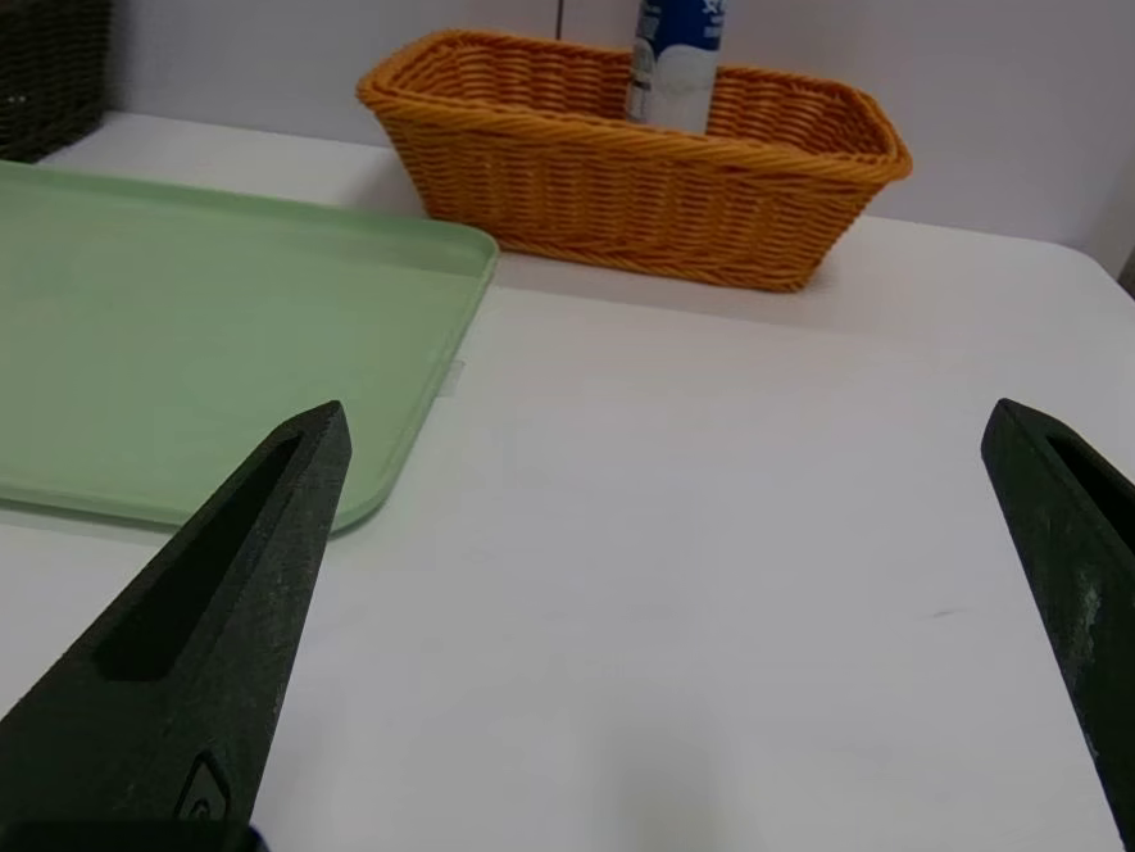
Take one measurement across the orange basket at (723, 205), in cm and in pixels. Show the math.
Actual size ≈ 25.6 cm
Edge pixels: (385, 127), (874, 195)
Size in pixels = √((874 − 385)² + (195 − 127)²) = 494 px
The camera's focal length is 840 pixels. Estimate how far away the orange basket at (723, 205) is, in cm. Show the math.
Depth = focal length × actual size ÷ size in pixels = 840 × 25.6 ÷ 494 = 43.5 cm
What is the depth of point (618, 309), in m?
0.446
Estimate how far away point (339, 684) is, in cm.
23.9
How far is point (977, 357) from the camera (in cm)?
44.7
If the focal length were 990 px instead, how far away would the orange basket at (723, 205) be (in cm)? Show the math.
Depth = focal length × actual size ÷ size in pixels = 990 × 25.6 ÷ 494 = 51.3 cm
